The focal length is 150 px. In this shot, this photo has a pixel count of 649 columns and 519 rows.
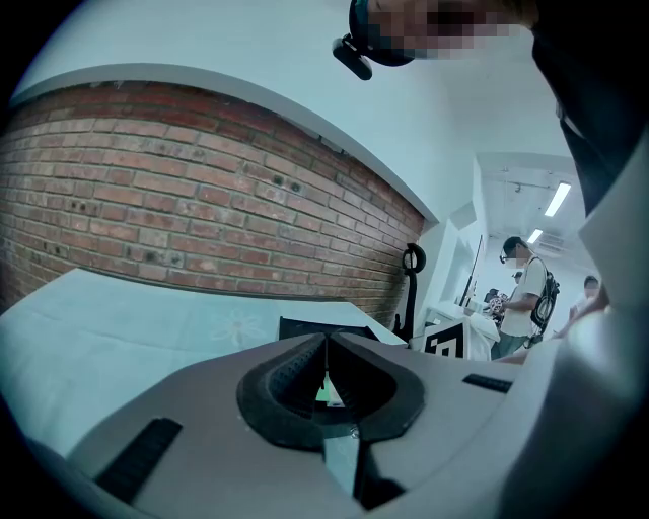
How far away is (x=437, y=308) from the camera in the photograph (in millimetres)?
1082

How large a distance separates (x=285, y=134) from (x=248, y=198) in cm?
27.6

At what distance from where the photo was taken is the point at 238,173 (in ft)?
1.408

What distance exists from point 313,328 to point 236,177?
0.513 m

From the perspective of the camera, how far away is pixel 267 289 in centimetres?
57.9

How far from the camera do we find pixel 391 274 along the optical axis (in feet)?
3.334

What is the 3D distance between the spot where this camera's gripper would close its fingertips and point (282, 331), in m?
0.222

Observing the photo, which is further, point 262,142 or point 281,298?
point 281,298

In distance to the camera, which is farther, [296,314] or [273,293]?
[273,293]

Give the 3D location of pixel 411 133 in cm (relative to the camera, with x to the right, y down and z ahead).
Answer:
(45.5, -66.5, 61.3)

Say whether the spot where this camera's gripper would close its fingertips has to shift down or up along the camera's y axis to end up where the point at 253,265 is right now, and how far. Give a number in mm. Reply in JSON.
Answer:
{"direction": "up", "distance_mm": 30}

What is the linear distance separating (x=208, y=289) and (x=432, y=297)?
1.449 meters

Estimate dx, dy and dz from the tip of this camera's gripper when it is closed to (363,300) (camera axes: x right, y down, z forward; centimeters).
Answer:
(22.9, 20.6, 80.3)

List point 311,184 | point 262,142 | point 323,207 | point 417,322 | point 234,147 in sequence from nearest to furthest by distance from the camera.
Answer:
1. point 234,147
2. point 262,142
3. point 311,184
4. point 323,207
5. point 417,322

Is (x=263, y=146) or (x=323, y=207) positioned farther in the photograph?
(x=323, y=207)

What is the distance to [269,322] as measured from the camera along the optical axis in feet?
1.355

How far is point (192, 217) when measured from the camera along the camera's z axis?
38.7 centimetres

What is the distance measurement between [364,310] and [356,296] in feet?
0.524

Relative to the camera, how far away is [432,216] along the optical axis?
946mm

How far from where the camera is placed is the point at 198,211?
393 millimetres

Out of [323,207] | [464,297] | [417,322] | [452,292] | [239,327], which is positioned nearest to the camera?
[239,327]

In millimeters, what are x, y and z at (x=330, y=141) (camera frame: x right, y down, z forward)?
(20, -485, 542)

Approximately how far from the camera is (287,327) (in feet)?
1.007

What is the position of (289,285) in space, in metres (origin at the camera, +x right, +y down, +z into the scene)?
(-0.149, 0.112, 0.626)

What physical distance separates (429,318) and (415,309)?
0.214 metres

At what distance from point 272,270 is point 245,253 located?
118 millimetres

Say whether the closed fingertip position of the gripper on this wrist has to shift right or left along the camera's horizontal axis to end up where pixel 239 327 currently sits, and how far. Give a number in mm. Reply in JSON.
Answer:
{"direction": "left", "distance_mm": 228}
